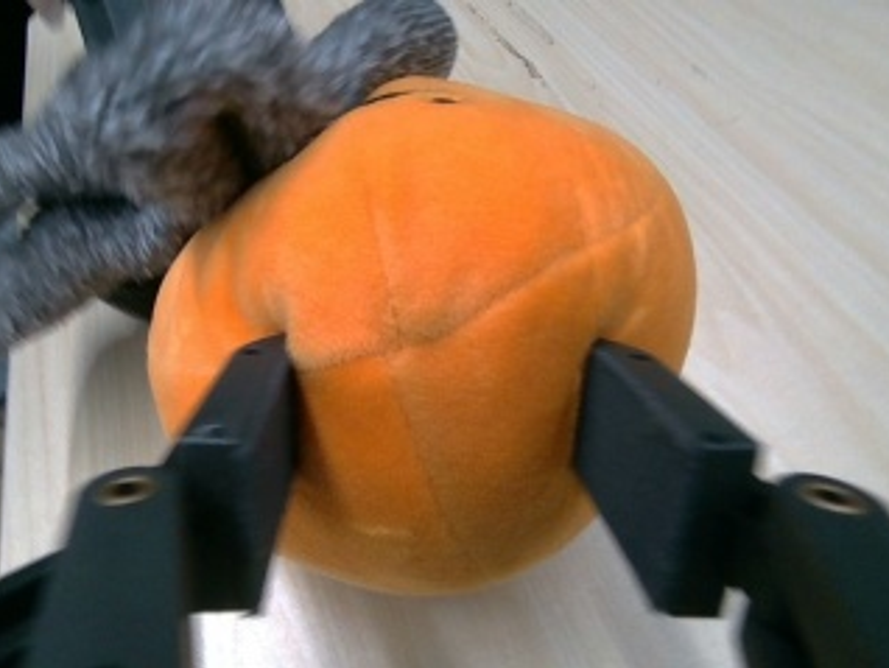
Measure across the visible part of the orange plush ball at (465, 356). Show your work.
Physical size: about 6.6 cm
Edge pixels: (285, 167), (568, 464)
Size in the image = sqrt((568 - 285)^2 + (464 - 167)^2) = 410 px
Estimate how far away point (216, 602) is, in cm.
7.2
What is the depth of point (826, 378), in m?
0.200
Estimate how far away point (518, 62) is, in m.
0.328
